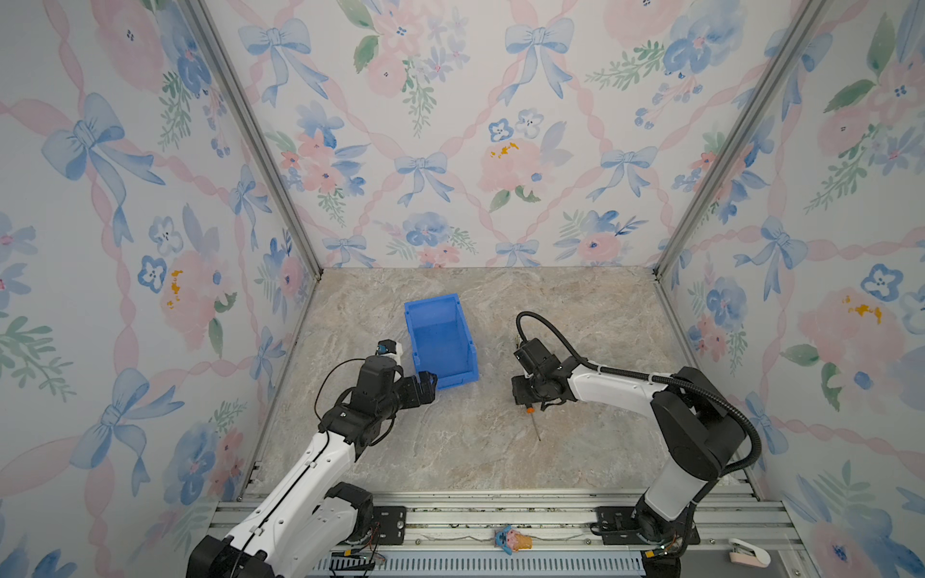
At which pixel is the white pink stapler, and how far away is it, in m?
(741, 552), 0.709 m
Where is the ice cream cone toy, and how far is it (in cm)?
(511, 541), 71.1 cm
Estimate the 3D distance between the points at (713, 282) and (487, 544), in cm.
89.3
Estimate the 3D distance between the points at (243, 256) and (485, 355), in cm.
66.5
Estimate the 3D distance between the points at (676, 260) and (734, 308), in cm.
29.8
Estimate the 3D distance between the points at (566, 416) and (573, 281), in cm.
47.6
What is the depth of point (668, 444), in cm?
50.4
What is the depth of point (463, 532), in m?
0.753
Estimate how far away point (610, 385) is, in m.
0.583
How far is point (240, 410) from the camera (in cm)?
85.6
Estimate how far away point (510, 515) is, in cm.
78.1
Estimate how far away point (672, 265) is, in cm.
120.0
